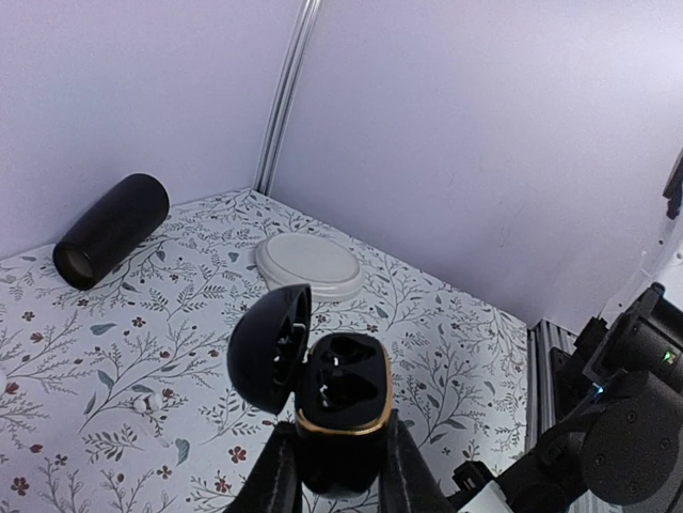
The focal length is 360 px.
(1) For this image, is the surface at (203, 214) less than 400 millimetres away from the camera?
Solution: no
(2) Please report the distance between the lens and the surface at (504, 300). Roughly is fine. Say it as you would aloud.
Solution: seven hundred twenty-two millimetres
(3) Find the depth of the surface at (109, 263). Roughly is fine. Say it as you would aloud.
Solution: four hundred millimetres
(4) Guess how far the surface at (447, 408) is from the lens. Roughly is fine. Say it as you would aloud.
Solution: four hundred five millimetres
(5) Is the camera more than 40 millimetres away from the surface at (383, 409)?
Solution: yes
